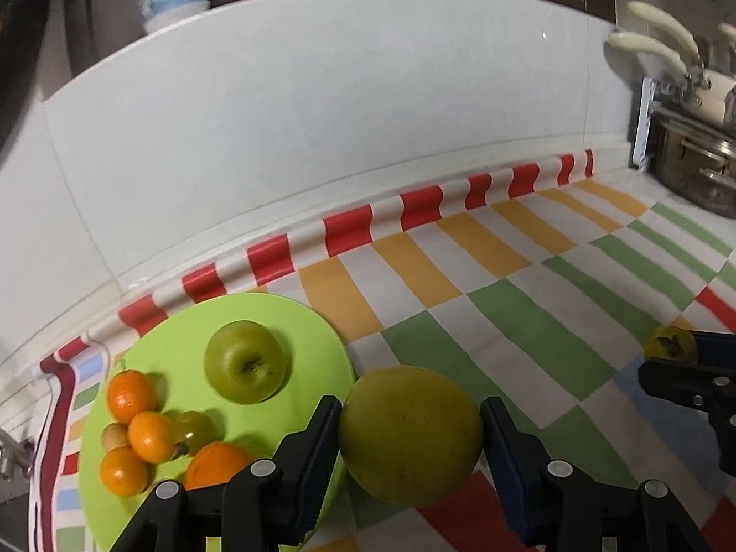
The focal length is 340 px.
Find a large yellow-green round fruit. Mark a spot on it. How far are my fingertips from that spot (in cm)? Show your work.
Where the fingertips would meet: at (409, 405), depth ≈ 13.1 cm
Large yellow-green round fruit: at (410, 436), depth ≈ 9.0 cm
Ahead = object depth − fingertip depth = 9.0 − 13.1 = -4.1 cm
Right of the fingertips ≈ 0.0 cm
Down from the fingertips ≈ -0.2 cm
Total distance = √(ahead² + right² + down²) = √((-4.1)² + 0.0² + (-0.2)²) = 4.1 cm
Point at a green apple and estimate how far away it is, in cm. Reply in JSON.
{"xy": [246, 361], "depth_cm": 16.8}
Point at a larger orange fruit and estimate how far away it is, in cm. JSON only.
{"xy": [218, 465], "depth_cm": 12.5}
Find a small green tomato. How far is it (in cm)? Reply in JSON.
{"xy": [196, 429], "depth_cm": 15.5}
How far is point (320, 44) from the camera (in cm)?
20.0
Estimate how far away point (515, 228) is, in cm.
31.4
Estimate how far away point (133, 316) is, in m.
0.23
